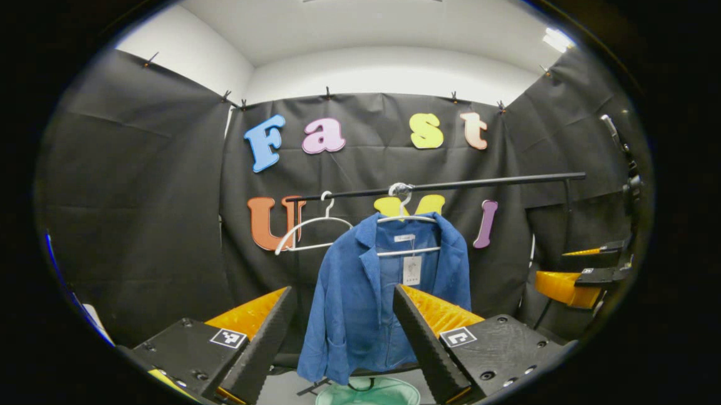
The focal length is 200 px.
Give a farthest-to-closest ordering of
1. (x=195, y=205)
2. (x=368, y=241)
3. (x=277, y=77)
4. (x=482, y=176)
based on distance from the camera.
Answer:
(x=277, y=77) → (x=482, y=176) → (x=195, y=205) → (x=368, y=241)

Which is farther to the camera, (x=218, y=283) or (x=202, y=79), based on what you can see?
(x=202, y=79)

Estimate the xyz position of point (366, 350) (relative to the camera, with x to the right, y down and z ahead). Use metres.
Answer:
(0.032, 0.525, 0.466)

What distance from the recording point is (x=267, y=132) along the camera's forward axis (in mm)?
1004

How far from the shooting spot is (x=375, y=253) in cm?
42.1

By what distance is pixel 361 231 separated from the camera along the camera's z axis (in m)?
0.444

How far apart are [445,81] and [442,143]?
3.057 ft

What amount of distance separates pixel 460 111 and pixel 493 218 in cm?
70.3

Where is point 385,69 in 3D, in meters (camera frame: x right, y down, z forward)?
(0.252, -1.335, 1.408)

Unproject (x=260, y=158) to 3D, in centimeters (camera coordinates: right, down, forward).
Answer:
(-54.4, -27.4, 97.5)

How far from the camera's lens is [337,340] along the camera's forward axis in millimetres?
409

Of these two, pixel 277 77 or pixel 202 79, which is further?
pixel 277 77

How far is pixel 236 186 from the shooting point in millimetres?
932

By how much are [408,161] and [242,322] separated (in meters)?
0.945

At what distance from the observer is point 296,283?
870mm

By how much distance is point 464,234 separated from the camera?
84.9cm

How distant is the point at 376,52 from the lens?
1461 millimetres

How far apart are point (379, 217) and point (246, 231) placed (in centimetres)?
77.1

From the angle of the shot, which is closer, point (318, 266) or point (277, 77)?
point (318, 266)

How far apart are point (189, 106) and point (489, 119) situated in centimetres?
171.3

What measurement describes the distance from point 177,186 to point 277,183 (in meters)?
0.526

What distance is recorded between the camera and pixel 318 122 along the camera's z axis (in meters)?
1.002

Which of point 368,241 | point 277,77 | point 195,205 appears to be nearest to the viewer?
point 368,241
